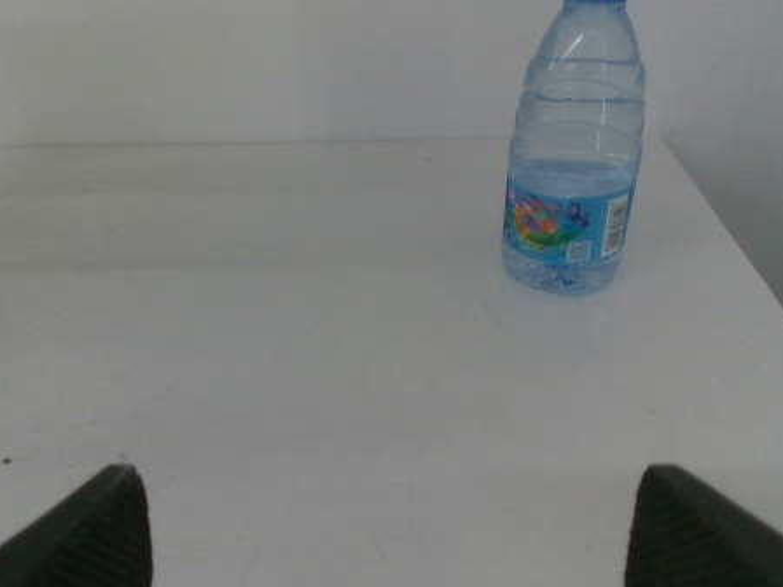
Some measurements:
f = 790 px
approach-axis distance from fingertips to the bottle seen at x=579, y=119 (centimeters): 29
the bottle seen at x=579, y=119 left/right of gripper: right
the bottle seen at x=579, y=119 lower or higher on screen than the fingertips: higher
